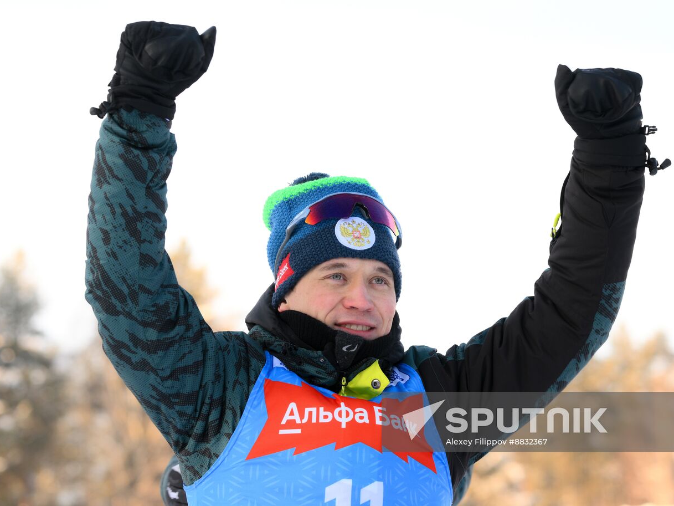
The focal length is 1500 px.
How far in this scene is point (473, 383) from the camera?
5.08 m

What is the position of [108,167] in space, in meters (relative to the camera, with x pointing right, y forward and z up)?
(-0.61, 4.05, 0.23)

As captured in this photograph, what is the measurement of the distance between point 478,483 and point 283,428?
5301 centimetres

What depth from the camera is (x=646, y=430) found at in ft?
226

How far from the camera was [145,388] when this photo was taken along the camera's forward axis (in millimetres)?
4221

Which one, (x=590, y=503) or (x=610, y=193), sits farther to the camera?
(x=590, y=503)

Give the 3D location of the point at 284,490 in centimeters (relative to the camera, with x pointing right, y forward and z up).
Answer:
(-14, 417, -66)

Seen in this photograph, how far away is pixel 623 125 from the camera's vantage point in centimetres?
471

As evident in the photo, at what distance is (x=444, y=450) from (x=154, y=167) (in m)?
1.38

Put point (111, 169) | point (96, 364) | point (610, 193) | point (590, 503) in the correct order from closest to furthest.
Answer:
point (111, 169) < point (610, 193) < point (96, 364) < point (590, 503)

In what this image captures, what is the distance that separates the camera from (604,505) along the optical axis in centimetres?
6787

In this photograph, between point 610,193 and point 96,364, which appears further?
point 96,364

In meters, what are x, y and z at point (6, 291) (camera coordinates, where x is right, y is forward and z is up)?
(-11.11, 50.75, -1.29)

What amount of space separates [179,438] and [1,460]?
41.0m

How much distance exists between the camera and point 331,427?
4399 mm

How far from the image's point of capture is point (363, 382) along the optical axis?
464 cm

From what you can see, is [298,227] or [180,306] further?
[298,227]

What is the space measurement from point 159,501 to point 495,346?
42986mm

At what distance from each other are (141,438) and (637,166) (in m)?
44.2

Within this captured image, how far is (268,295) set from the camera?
5300 millimetres

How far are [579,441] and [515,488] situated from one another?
3038cm

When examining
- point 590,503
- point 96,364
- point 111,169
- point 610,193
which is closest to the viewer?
point 111,169

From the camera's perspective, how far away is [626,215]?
192 inches
